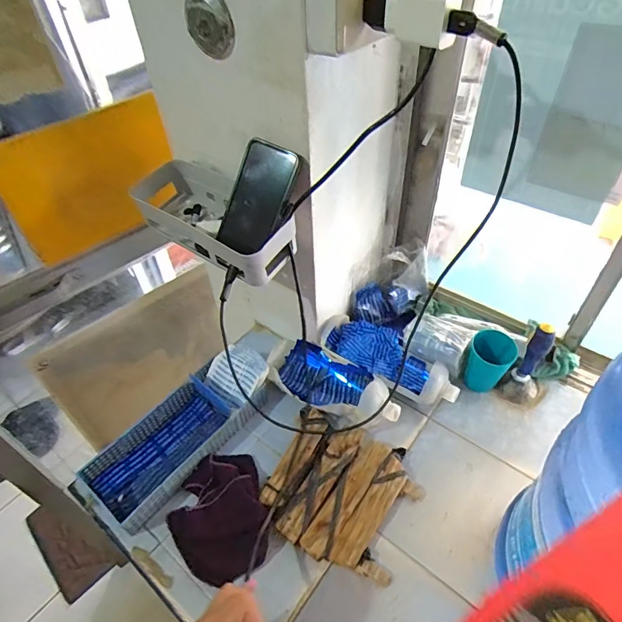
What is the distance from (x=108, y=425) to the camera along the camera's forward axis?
1.042m

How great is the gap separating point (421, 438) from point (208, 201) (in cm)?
52.9

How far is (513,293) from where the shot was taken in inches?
29.75

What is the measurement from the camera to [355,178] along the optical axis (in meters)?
0.658

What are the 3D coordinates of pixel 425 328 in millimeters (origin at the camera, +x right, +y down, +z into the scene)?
(195, 30, 732)

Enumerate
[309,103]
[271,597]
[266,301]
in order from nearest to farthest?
[309,103] < [271,597] < [266,301]

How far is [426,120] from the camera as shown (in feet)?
2.247

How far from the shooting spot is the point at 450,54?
2.006ft

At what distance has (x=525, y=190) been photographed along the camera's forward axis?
2.187ft

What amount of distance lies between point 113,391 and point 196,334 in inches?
9.21

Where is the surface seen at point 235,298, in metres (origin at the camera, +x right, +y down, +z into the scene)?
(-0.161, -0.027, 0.906)

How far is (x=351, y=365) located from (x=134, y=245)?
48.3 centimetres

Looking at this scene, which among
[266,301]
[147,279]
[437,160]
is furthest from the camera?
[147,279]

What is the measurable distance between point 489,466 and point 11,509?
6.440 feet

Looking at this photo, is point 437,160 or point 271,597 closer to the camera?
point 271,597

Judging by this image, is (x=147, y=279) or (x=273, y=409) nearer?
(x=273, y=409)

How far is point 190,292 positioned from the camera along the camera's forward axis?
103.3 cm

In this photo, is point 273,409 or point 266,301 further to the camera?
point 266,301

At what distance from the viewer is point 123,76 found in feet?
5.928

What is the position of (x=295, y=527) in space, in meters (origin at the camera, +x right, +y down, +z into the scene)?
(-0.021, 0.299, 0.598)

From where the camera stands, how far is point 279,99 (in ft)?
1.717

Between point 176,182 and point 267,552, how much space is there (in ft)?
1.979

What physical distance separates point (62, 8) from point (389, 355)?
5.015 feet
